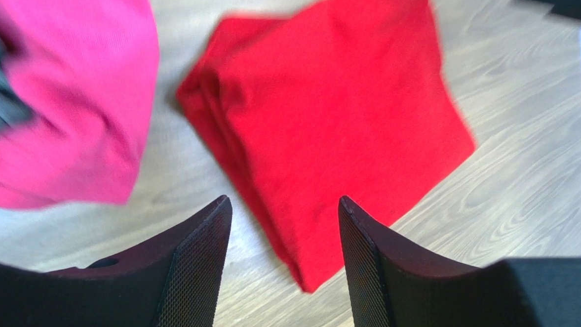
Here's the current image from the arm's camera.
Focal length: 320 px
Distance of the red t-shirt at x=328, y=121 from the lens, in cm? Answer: approximately 25.6 centimeters
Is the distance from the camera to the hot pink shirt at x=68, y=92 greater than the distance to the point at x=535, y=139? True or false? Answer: false
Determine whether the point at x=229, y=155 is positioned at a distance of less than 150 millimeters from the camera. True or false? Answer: false
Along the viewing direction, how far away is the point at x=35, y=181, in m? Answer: approximately 0.112 meters
